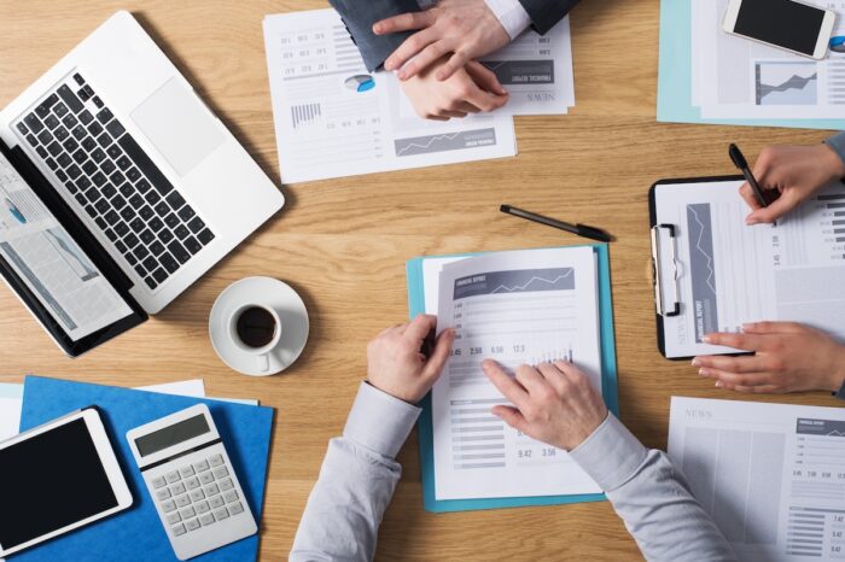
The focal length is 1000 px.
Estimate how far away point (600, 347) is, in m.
1.217
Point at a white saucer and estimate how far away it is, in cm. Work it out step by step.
Position in the image: (271, 300)
Endpoints: (209, 325), (308, 323)
Size in the image = √((308 - 209)² + (325 - 323)²) = 99 px
Physical size ≈ 12.1 cm
Distance = focal length · physical size / size in the image = 1000 · 12.1 / 99 = 122.2 cm
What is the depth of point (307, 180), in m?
1.233
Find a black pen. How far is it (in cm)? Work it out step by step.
Position in the image: (560, 224)
Endpoints: (499, 208), (612, 239)
Size in the image = √((612 - 499)² + (239 - 208)²) = 117 px
Physical size ≈ 14.3 cm
Distance = focal length · physical size / size in the image = 1000 · 14.3 / 117 = 122.2 cm
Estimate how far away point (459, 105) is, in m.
1.201
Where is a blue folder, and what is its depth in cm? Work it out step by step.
Position in the image: (427, 420)
Endpoints: (435, 511), (606, 246)
Size in the image = √((606 - 435)² + (511 - 246)²) = 315 px
Physical size ≈ 38.5 cm
Distance = focal length · physical size / size in the image = 1000 · 38.5 / 315 = 122.2 cm
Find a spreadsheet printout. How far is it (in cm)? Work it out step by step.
Position in the image: (508, 337)
Endpoints: (487, 496), (525, 252)
Size in the image = √((525 - 487)² + (496 - 252)²) = 247 px
Physical size ≈ 30.0 cm
Distance = focal length · physical size / size in the image = 1000 · 30.0 / 247 = 121.5 cm
